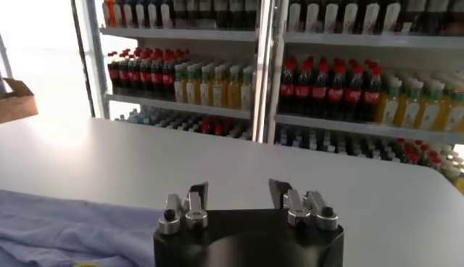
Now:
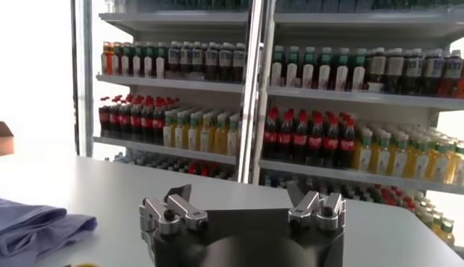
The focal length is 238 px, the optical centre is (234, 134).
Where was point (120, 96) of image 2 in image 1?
[128, 51]
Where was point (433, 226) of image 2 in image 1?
[458, 181]
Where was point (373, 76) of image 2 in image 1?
[409, 14]
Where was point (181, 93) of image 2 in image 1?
[191, 44]
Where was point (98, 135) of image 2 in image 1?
[110, 92]
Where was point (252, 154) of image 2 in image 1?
[268, 108]
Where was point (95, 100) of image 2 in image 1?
[104, 55]
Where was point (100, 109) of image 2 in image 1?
[109, 65]
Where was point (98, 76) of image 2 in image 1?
[102, 29]
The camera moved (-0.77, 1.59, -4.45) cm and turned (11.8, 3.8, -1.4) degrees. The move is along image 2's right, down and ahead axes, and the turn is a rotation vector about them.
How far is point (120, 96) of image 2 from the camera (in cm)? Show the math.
In image 1: (128, 51)
Lens distortion: small
With the camera's turn undone = (128, 51) rotated by (-11.8, -3.8, 1.4) degrees = (116, 99)
Disparity in x = 116 − 120 = -4 px, too small to triangulate
Depth by eye ≈ 147.1 cm
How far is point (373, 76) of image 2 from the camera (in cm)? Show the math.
In image 1: (409, 14)
Lens distortion: small
With the camera's turn undone = (409, 14) rotated by (-11.8, -3.8, 1.4) degrees = (376, 78)
Disparity in x = 376 − 373 = 3 px, too small to triangulate
Depth by eye ≈ 105.4 cm
